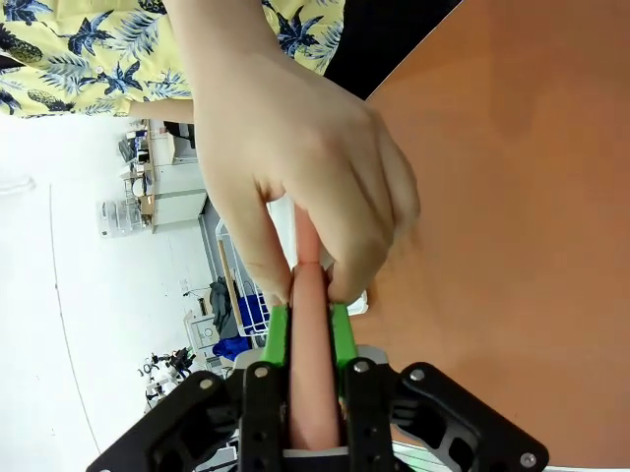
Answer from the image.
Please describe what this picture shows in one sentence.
A person in a yellow patterned garment reaches a hand toward a long pinkish-orange object located between the green-tipped jaws of a black gripper, with a brown surface and a cluttered white-walled room in the background.
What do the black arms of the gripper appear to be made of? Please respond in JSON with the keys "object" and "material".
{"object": "black gripper arms", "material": "plastic or metal"}
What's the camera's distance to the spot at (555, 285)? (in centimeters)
33.0 cm
